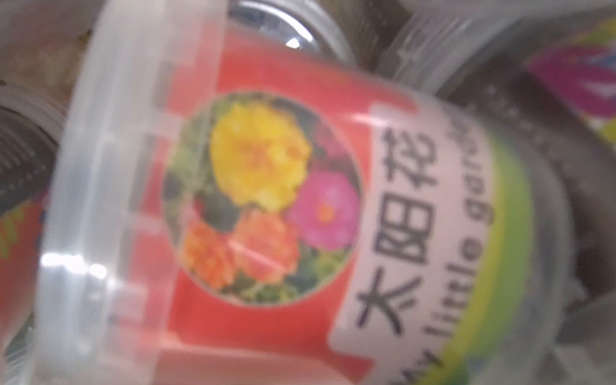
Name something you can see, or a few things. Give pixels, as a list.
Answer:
- red-labelled clear seed jar (261, 247)

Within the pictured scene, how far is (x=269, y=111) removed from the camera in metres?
0.062

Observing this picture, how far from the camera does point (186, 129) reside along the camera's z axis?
0.057m

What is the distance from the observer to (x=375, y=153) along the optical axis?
0.221 feet

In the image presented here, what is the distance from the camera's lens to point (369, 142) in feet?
0.222

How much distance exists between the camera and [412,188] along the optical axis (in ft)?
0.226

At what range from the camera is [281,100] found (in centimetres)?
6.4

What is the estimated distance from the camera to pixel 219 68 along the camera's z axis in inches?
2.43
